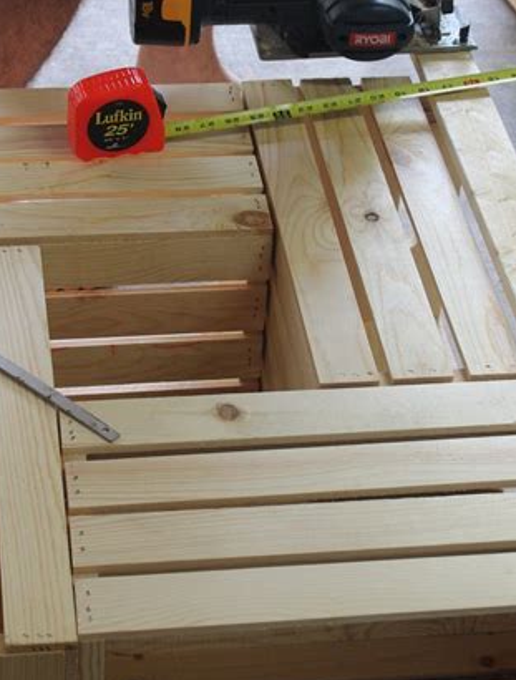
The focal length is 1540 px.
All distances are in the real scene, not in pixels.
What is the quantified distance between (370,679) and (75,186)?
0.84 meters

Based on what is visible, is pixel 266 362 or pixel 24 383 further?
pixel 266 362

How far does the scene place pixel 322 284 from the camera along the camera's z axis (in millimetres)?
2171

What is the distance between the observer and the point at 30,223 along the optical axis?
2.22 m

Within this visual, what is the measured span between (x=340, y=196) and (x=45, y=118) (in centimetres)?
49

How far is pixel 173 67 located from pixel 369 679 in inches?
58.4

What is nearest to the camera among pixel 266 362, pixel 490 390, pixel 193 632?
pixel 193 632

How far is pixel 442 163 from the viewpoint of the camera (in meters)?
2.42

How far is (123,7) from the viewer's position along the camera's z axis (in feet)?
12.6

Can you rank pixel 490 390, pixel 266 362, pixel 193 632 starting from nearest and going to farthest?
pixel 193 632 < pixel 490 390 < pixel 266 362

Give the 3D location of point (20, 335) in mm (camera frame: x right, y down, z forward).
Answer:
(-313, -5, 2028)

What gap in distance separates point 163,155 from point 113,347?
1.03 feet

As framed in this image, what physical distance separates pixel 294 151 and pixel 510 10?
1.70 m

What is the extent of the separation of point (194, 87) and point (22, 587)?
1104mm

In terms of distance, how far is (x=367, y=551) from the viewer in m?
1.77

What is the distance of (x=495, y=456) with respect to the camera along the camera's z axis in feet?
6.28

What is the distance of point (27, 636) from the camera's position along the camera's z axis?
1.66m

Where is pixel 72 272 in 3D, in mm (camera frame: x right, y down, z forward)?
(-274, -99, 2259)

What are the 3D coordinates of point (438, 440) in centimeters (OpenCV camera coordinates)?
(23, 13, 193)

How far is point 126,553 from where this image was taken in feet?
5.77

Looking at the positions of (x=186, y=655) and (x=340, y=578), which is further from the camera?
(x=186, y=655)

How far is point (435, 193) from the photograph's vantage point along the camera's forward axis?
2.35 m
